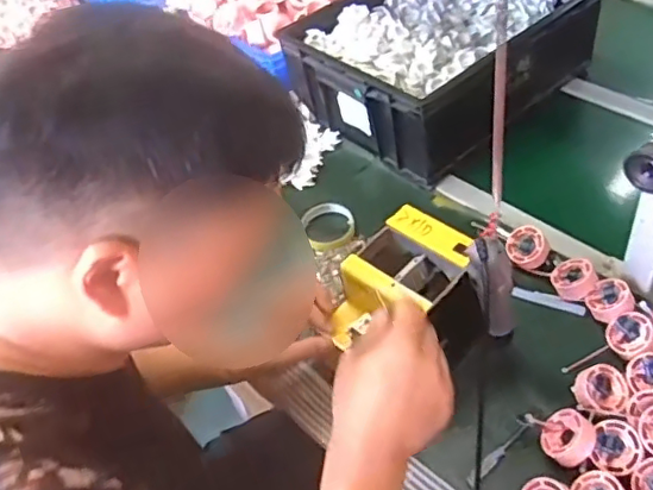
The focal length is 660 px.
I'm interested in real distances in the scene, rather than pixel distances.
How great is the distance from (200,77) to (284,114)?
0.081 meters

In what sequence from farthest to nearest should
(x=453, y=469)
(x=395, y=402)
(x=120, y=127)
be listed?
(x=453, y=469), (x=395, y=402), (x=120, y=127)

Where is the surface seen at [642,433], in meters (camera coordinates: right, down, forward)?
(0.334, 0.195, 0.693)

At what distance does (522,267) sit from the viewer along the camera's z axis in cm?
90.2

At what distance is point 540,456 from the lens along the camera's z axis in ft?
2.387

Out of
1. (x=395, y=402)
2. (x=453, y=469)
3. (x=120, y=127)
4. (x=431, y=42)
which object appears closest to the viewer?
(x=120, y=127)

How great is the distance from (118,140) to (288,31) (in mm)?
859

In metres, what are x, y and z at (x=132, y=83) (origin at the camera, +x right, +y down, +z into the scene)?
(-0.110, -0.094, 0.385)

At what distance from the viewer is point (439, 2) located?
4.002 feet

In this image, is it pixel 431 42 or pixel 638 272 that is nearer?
pixel 638 272

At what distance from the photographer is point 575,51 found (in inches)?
45.37

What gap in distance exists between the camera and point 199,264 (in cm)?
47.2

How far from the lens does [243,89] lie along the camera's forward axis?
419 mm

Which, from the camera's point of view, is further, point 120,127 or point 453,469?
point 453,469

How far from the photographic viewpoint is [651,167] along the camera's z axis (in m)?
0.678

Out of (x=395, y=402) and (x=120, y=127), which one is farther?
(x=395, y=402)

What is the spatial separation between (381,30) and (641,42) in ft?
2.014

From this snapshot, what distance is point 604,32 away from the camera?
1.375 metres

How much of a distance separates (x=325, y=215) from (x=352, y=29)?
1.170 ft

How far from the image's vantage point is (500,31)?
1120 millimetres

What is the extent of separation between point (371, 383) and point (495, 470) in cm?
28.5

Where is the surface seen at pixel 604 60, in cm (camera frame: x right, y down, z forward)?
(62.0, -41.4, 141.1)

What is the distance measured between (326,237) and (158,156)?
62.5 cm
